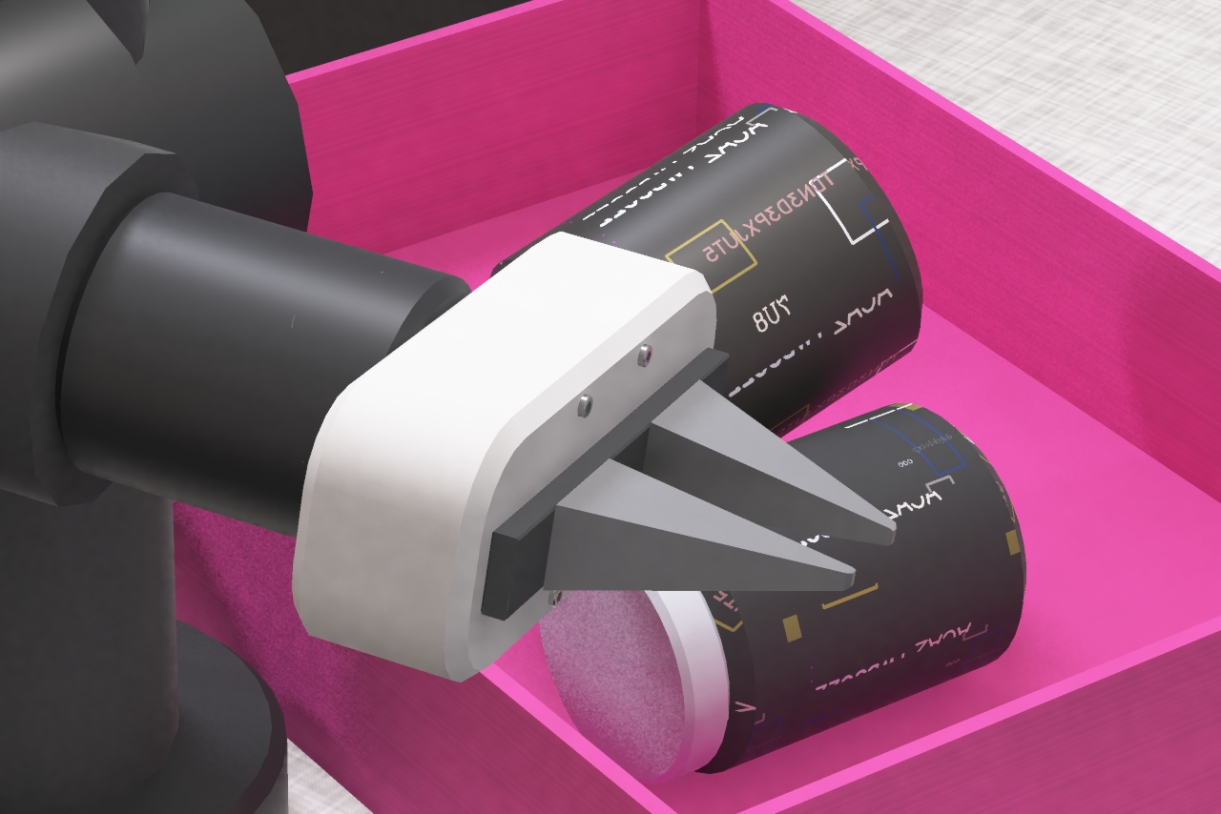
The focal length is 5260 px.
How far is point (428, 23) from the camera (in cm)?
204.9
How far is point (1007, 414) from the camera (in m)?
1.61
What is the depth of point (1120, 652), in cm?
150.3
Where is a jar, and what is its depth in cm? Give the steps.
Position in the image: (805, 648)
Endpoints: (556, 687), (1012, 503)
Span in pixels = √((1012 - 556)² + (687 - 503)²) = 492 px
Actual span ≈ 13.5 cm
Depth = focal length · actual span / span in pixels = 5260 · 13.5 / 492 = 144.3 cm
